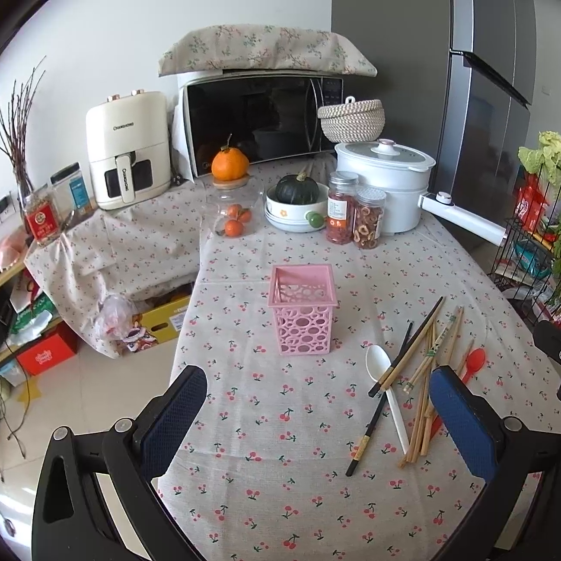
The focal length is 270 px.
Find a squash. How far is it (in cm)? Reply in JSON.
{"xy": [293, 190], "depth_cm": 54.9}
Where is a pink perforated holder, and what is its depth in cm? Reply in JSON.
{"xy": [307, 305], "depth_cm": 29.3}
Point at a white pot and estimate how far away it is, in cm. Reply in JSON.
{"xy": [384, 164], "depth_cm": 47.0}
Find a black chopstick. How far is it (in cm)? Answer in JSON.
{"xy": [384, 396], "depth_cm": 30.4}
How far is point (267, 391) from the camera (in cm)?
31.2
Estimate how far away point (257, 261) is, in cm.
50.6
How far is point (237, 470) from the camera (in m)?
0.23
